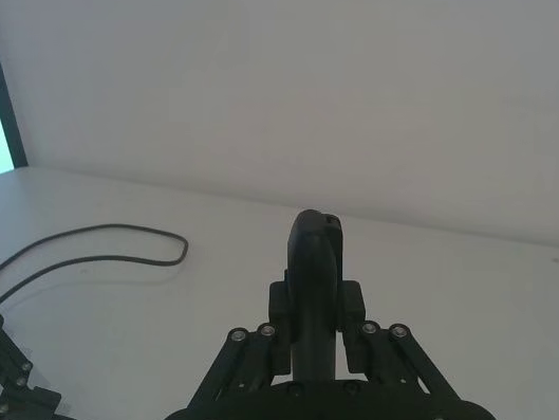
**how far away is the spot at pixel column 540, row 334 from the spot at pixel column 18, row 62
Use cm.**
82.5 cm

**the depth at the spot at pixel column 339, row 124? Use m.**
0.543 m

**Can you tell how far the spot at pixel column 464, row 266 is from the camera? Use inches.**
18.2 in

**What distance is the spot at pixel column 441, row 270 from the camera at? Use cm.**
45.4 cm

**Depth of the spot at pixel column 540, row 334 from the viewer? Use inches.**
14.2 in

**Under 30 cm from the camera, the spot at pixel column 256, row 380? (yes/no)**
Yes

